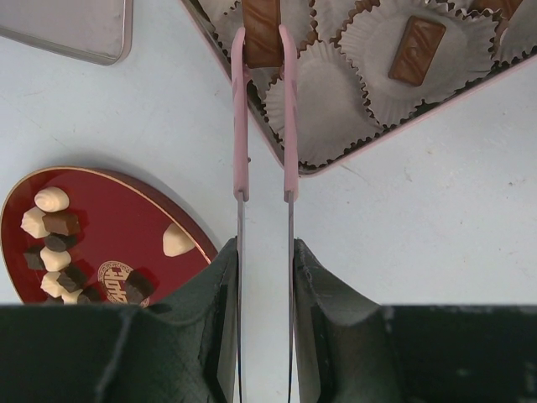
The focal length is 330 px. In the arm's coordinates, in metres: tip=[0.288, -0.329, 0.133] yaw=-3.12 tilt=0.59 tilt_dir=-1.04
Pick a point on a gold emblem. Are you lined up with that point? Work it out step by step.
Gold emblem: at (112, 274)
Where the gripper would land: (315, 173)
Gap right in the image ~ -0.226 m
Gap up in the image ~ -0.137 m
Image right, in the arm's axes = (cos(yaw), sin(yaw)) = (cos(-3.12), sin(-3.12)) = (-1.000, -0.022)
Image up, in the arm's axes = (-sin(yaw), cos(yaw)) = (0.022, -1.000)
Move = gap right * image right + gap up * image up = -0.226 * (-1.000, -0.022) + (-0.137) * (0.022, -1.000) = (0.223, 0.142) m
Target = tip + move = (0.288, -0.329) + (0.223, 0.142) = (0.511, -0.187) m
Distance to move = sqrt(0.223**2 + 0.142**2) = 0.264 m
Lined up (within 0.02 m)? 0.264 >= 0.02, so no
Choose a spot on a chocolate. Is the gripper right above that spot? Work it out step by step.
Chocolate: at (424, 34)
Where the gripper would land: (315, 173)
Gap right in the image ~ 0.062 m
Gap up in the image ~ 0.093 m
Image right, in the arm's axes = (cos(yaw), sin(yaw)) = (cos(-3.12), sin(-3.12)) = (-1.000, -0.022)
Image up, in the arm's axes = (-sin(yaw), cos(yaw)) = (0.022, -1.000)
Move = gap right * image right + gap up * image up = 0.062 * (-1.000, -0.022) + 0.093 * (0.022, -1.000) = (-0.060, -0.094) m
Target = tip + move = (0.288, -0.329) + (-0.060, -0.094) = (0.228, -0.423) m
Distance to move = sqrt((-0.060)**2 + (-0.094)**2) = 0.112 m
Lined up (within 0.02 m)? 0.112 >= 0.02, so no
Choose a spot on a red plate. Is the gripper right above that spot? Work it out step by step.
Red plate: at (126, 216)
Where the gripper would land: (315, 173)
Gap right in the image ~ -0.188 m
Gap up in the image ~ -0.059 m
Image right, in the arm's axes = (cos(yaw), sin(yaw)) = (cos(-3.12), sin(-3.12)) = (-1.000, -0.022)
Image up, in the arm's axes = (-sin(yaw), cos(yaw)) = (0.022, -1.000)
Move = gap right * image right + gap up * image up = -0.188 * (-1.000, -0.022) + (-0.059) * (0.022, -1.000) = (0.187, 0.063) m
Target = tip + move = (0.288, -0.329) + (0.187, 0.063) = (0.475, -0.266) m
Distance to move = sqrt(0.187**2 + 0.063**2) = 0.197 m
Lined up (within 0.02 m)? 0.197 >= 0.02, so no
